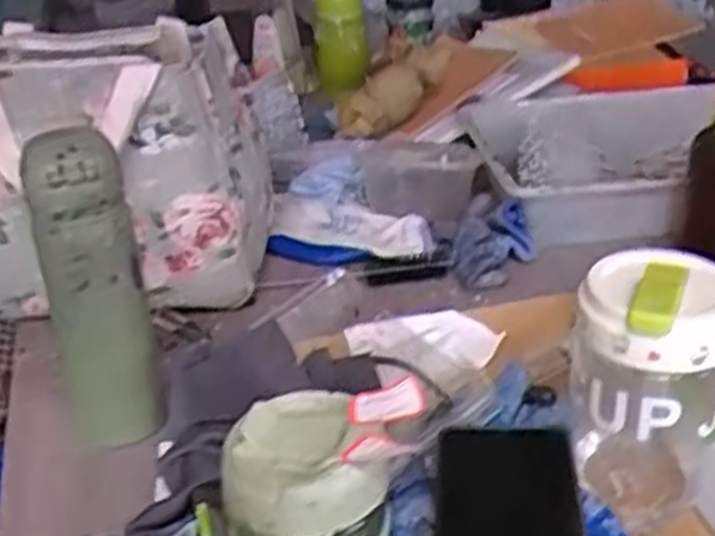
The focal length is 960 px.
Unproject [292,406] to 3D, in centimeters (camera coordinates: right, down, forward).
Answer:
(-3.2, 6.9, 47.8)

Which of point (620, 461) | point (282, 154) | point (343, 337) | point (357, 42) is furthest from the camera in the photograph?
point (357, 42)

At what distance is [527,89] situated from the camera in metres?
1.017

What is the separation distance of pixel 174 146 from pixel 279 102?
312 millimetres

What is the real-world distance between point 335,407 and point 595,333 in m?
0.136

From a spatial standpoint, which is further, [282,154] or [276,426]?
[282,154]

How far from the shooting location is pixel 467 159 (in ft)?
3.000

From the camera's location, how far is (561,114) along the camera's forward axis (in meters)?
1.001

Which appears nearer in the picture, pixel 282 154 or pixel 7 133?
pixel 7 133

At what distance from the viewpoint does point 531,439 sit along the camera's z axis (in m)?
0.530

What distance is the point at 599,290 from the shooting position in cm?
50.1

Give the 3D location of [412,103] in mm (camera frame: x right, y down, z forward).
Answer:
(59, -175, 1021)

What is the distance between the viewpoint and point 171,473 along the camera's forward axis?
55.6 cm

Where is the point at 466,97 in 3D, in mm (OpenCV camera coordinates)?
(119, -186, 1043)

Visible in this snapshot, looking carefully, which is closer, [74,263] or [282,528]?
[282,528]

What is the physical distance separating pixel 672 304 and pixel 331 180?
0.502 meters

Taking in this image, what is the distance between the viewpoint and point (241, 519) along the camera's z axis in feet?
1.453

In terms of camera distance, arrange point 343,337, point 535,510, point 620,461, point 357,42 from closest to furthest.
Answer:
point 535,510 → point 620,461 → point 343,337 → point 357,42

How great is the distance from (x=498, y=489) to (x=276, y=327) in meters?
0.215

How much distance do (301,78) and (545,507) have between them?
0.809 metres

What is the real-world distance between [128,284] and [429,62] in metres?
0.528

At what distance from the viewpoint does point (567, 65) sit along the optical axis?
1.022m

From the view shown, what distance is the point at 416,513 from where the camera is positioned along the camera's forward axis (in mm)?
513
